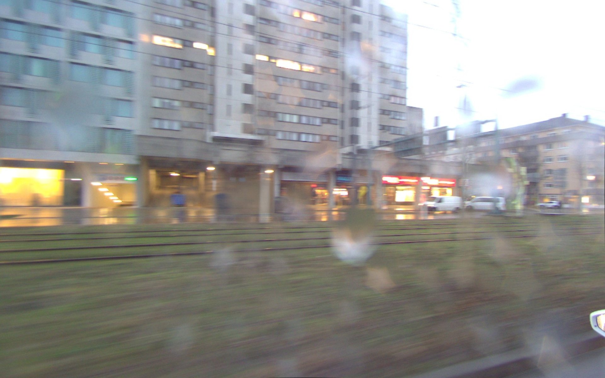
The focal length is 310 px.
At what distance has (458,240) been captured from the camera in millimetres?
4547

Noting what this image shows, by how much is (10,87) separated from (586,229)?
928 inches

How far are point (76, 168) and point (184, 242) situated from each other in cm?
3022

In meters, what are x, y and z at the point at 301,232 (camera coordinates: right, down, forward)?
(-0.10, 1.30, 10.13)

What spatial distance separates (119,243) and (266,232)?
4059 mm

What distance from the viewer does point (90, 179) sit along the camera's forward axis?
31.5m

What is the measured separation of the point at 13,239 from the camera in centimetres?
778

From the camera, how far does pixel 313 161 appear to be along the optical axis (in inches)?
1458

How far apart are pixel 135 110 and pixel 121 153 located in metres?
4.31

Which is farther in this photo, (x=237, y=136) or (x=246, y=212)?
(x=237, y=136)

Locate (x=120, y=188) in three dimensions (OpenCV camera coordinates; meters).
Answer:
(-28.57, -0.46, 48.20)

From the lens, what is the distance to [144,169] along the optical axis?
35703mm

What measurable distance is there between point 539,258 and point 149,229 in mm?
10877

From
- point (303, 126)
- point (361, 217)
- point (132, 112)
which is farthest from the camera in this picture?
point (303, 126)

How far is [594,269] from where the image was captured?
574 cm

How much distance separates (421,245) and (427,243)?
0.23 m

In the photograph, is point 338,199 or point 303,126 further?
point 303,126

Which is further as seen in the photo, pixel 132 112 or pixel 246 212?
pixel 132 112

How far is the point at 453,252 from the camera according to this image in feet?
24.7

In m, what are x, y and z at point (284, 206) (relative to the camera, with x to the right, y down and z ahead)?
(-1.99, 1.38, 30.04)

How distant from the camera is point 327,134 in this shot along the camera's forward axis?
52.3 m

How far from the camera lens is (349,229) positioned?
1158 cm

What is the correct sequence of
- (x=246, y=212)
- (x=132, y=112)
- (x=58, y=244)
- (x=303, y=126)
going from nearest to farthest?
1. (x=58, y=244)
2. (x=246, y=212)
3. (x=132, y=112)
4. (x=303, y=126)
